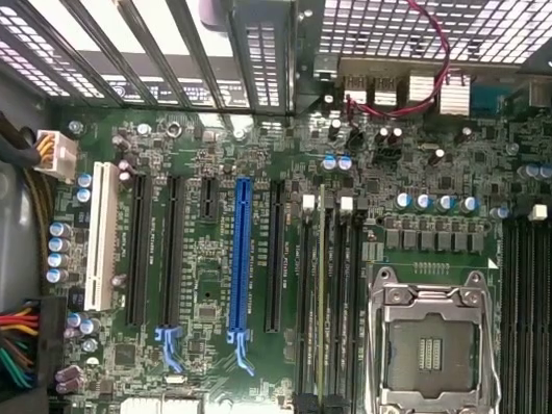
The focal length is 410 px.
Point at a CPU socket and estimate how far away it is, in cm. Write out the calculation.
Location: (430, 369)
Edges: (365, 350), (494, 357)
Span in the image = √((494 − 365)² + (357 − 350)²) = 129 px
Actual span ≈ 7.8 cm
Depth = focal length × actual span ÷ span in the image = 410 × 7.8 ÷ 129 = 24.8 cm
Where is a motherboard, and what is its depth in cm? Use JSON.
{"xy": [250, 264], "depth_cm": 24.5}
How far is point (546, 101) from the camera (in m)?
0.231
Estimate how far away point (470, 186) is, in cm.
25.1
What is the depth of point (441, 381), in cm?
24.2
